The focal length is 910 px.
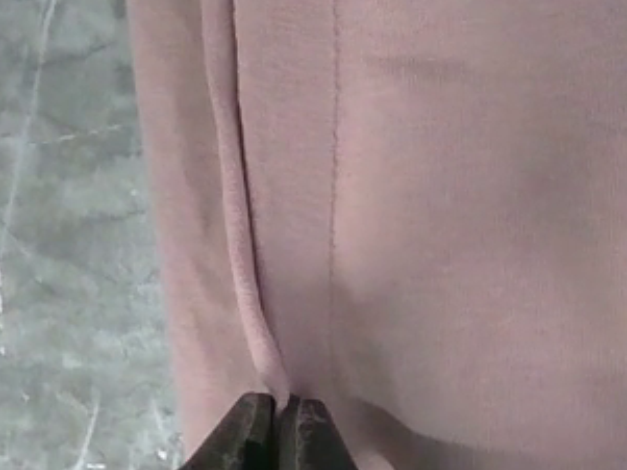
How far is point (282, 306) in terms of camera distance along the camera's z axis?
16.1cm

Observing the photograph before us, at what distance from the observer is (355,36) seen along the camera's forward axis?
14.1 cm

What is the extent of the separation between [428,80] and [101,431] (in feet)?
0.329

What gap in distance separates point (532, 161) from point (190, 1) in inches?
2.33

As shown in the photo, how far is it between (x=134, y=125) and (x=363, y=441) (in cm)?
7.0

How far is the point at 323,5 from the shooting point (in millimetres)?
142

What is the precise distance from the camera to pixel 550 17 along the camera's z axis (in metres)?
0.129

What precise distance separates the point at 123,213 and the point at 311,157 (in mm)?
37

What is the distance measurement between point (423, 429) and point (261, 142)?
0.190 ft

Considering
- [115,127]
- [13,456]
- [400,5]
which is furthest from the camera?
[13,456]

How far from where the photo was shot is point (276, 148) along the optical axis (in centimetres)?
15.2

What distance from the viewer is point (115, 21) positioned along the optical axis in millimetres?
150

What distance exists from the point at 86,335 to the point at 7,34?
58 mm

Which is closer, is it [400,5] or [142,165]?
[400,5]

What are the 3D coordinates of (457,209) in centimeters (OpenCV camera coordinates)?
(2.3, -0.4, 14.4)

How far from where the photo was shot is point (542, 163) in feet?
0.447

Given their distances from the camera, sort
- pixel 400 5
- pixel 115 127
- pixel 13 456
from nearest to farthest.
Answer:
pixel 400 5, pixel 115 127, pixel 13 456

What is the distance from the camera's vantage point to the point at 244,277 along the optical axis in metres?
0.159

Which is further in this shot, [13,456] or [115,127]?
[13,456]

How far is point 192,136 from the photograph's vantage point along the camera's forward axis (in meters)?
0.154

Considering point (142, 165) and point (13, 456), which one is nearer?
point (142, 165)

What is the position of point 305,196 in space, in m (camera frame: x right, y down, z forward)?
(-0.001, -0.006, 0.153)

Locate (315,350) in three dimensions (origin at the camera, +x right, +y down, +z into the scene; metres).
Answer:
(0.000, 0.021, 0.162)
